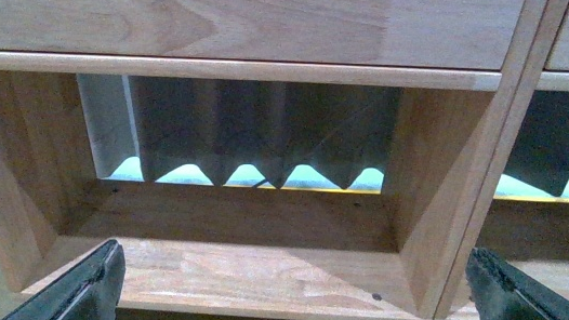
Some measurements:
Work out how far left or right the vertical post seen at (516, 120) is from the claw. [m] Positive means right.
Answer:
+0.242
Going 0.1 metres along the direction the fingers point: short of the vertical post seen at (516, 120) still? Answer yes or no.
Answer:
yes
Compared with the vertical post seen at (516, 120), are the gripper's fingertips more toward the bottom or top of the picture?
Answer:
bottom
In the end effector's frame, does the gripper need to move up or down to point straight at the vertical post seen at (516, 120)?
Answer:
down
